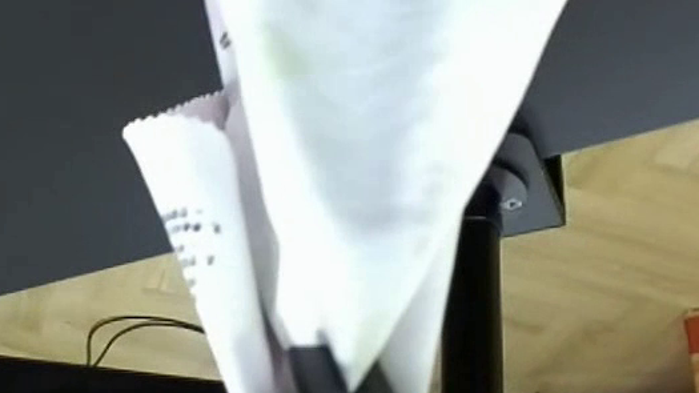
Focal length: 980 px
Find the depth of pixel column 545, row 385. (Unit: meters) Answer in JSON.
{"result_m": 2.061}

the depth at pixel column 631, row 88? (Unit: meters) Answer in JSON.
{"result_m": 0.499}

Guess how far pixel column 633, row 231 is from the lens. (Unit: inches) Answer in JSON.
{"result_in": 67.5}

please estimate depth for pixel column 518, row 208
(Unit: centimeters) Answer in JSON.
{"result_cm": 54.6}

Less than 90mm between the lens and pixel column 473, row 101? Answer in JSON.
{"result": false}

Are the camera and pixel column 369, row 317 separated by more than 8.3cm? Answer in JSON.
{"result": true}

